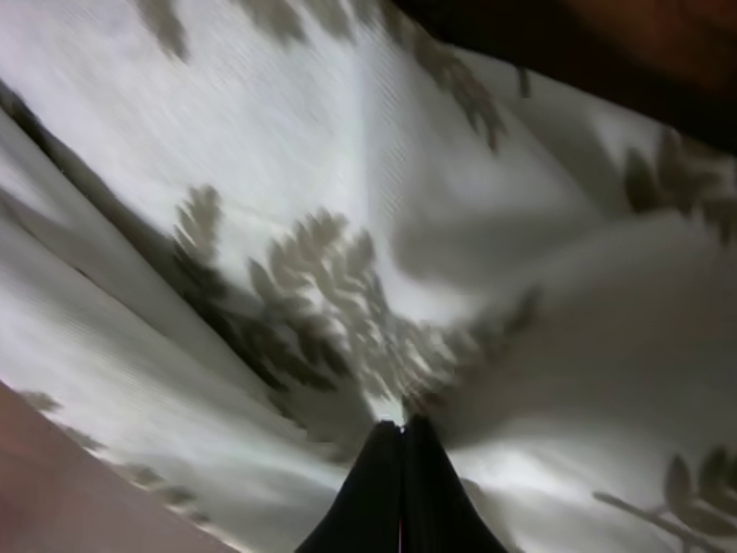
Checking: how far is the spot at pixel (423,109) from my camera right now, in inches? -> 3.4 in
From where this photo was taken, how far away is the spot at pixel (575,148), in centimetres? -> 8.5 cm
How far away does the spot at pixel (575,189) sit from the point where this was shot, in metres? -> 0.086 m
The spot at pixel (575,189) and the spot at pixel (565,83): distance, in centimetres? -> 1.9 cm
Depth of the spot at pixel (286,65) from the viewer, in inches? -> 3.7 in
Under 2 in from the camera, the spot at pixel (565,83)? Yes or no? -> no
